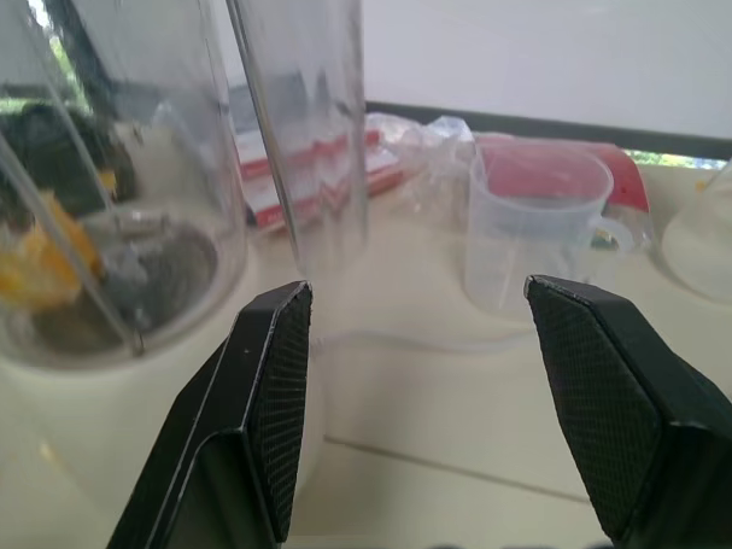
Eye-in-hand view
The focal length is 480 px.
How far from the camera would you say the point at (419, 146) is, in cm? 46.6 cm from the camera.
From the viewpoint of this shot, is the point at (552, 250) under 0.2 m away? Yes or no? no
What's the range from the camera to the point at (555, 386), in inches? Estimated at 3.5 in.
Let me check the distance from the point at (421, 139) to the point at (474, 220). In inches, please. Around 7.3 in.
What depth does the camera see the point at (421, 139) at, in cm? I'd say 47.3 cm.
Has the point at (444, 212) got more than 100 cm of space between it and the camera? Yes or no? no
